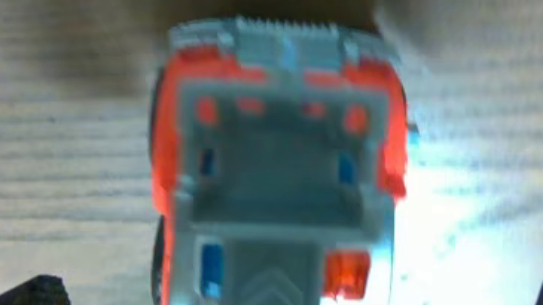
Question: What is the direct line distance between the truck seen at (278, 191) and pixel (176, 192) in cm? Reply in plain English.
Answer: From the truck seen at (278, 191) to pixel (176, 192) it is 2.0 cm.

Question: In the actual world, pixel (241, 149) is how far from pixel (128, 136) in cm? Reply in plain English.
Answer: Pixel (128, 136) lies at a distance from pixel (241, 149) of about 6.4 cm.

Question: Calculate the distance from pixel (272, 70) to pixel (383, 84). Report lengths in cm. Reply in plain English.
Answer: The straight-line distance between pixel (272, 70) and pixel (383, 84) is 2.3 cm.

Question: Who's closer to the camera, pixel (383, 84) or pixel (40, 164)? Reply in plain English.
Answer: Of pixel (383, 84) and pixel (40, 164), the camera is closer to pixel (383, 84).

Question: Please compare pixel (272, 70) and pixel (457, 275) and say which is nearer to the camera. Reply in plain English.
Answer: Out of pixel (272, 70) and pixel (457, 275), closest to the camera is pixel (272, 70).

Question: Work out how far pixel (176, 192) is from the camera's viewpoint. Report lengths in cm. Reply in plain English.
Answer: Pixel (176, 192) appears at a camera distance of 9.5 cm.

